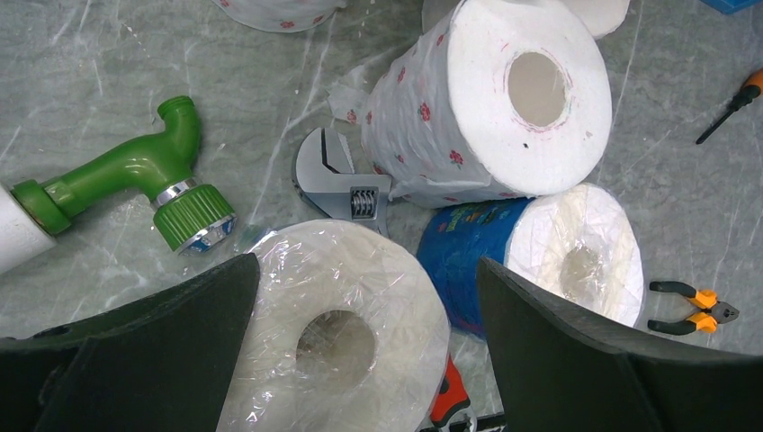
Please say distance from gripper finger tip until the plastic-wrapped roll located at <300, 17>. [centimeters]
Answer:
around 18.4 cm
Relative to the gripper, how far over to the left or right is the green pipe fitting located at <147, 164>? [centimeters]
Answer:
left 11.8 cm
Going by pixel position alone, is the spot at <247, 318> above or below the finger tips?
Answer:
below
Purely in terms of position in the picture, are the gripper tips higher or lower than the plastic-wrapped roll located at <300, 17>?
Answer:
lower
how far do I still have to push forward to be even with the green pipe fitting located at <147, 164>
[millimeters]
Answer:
around 69 mm
